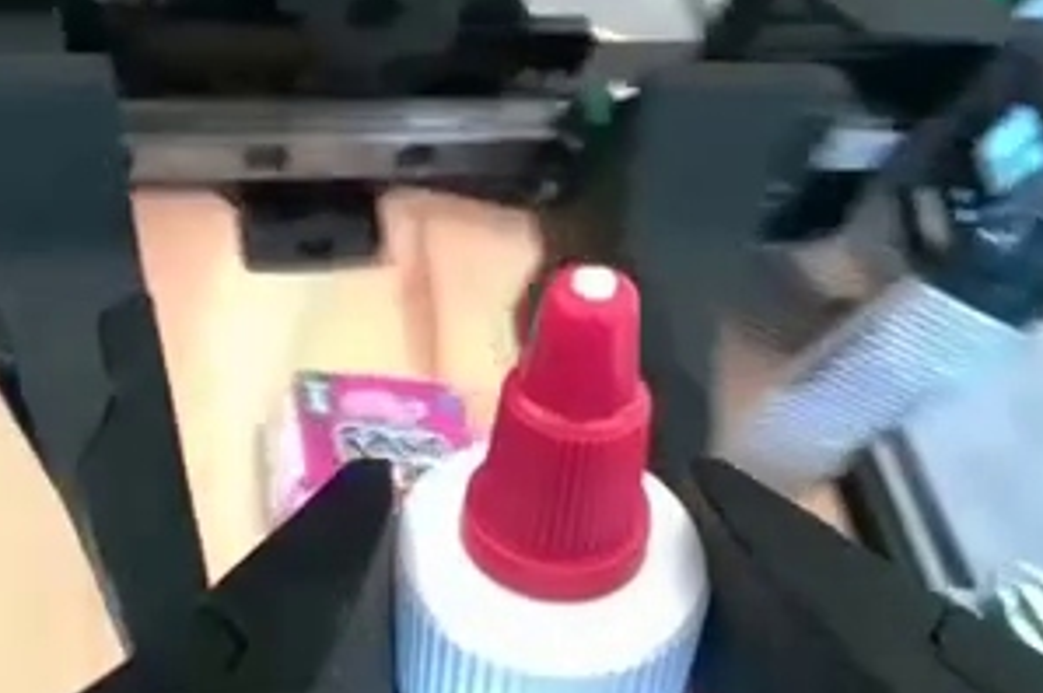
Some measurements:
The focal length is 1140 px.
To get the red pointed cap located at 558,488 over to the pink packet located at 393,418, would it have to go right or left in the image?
left
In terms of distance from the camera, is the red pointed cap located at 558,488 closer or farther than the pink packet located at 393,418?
closer
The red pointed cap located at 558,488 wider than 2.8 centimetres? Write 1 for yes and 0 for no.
0
